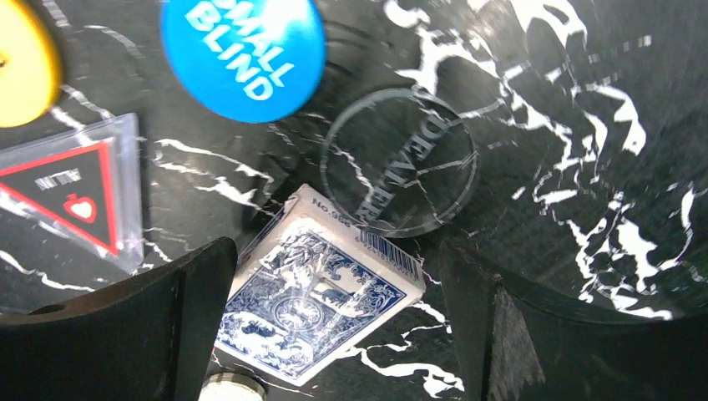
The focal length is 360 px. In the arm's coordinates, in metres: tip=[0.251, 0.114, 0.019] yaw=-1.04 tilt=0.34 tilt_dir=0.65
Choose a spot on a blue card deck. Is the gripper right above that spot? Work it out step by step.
Blue card deck: at (321, 301)
Spot straight below the gripper: (335, 247)
Offset right in the image ≈ -0.006 m
Offset up in the image ≈ -0.022 m
Image right, in the arm's axes = (cos(yaw), sin(yaw)) = (cos(-1.04), sin(-1.04)) = (0.506, -0.862)
Image up, in the arm's axes = (-sin(yaw), cos(yaw)) = (0.862, 0.506)
Move = offset right · image right + offset up · image up = -0.006 · (0.506, -0.862) + (-0.022) · (0.862, 0.506) = (-0.022, -0.006) m
Target = tip + move = (0.251, 0.114) + (-0.022, -0.006) = (0.229, 0.108) m
Length of the move = √((-0.022)² + (-0.006)²) = 0.023 m
Lined up (within 0.02 m)? 0.023 ≥ 0.02, so no
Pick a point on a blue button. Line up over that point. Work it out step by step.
Blue button: at (242, 50)
Spot straight below the gripper: (335, 247)
Offset right in the image ≈ -0.028 m
Offset up in the image ≈ 0.075 m
Image right, in the arm's axes = (cos(yaw), sin(yaw)) = (cos(-1.04), sin(-1.04)) = (0.506, -0.862)
Image up, in the arm's axes = (-sin(yaw), cos(yaw)) = (0.862, 0.506)
Move = offset right · image right + offset up · image up = -0.028 · (0.506, -0.862) + 0.075 · (0.862, 0.506) = (0.050, 0.062) m
Target = tip + move = (0.251, 0.114) + (0.050, 0.062) = (0.301, 0.176) m
Length of the move = √(0.050² + 0.062²) = 0.080 m
Already lined up (within 0.02 m)? 0.080 ≥ 0.02, so no
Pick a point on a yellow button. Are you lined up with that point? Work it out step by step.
Yellow button: at (21, 67)
Spot straight below the gripper: (335, 247)
Offset right in the image ≈ -0.101 m
Offset up in the image ≈ 0.070 m
Image right, in the arm's axes = (cos(yaw), sin(yaw)) = (cos(-1.04), sin(-1.04)) = (0.506, -0.862)
Image up, in the arm's axes = (-sin(yaw), cos(yaw)) = (0.862, 0.506)
Move = offset right · image right + offset up · image up = -0.101 · (0.506, -0.862) + 0.070 · (0.862, 0.506) = (0.009, 0.122) m
Target = tip + move = (0.251, 0.114) + (0.009, 0.122) = (0.260, 0.236) m
Length of the move = √(0.009² + 0.122²) = 0.122 m
Lined up (within 0.02 m)? 0.122 ≥ 0.02, so no
